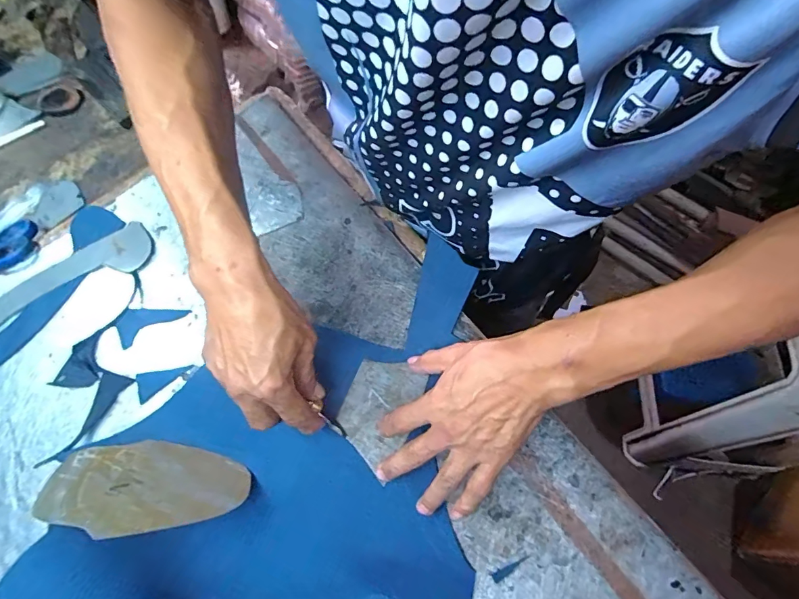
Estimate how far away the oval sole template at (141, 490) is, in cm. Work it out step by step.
Endpoints: (33, 506), (252, 475)
True span ≈ 18.1 cm
Span in the image = √((252 - 33)² + (506 - 475)²) = 221 px
Focal length ≈ 420 px
Distance = focal length × true span / span in the image = 420 × 18.1 / 221 = 34.4 cm
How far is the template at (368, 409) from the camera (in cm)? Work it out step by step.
Endpoints: (405, 362), (361, 457)
True span ≈ 9.7 cm
Span in the image = √((405 - 361)² + (457 - 362)²) = 105 px
Distance = focal length × true span / span in the image = 420 × 9.7 / 105 = 38.8 cm
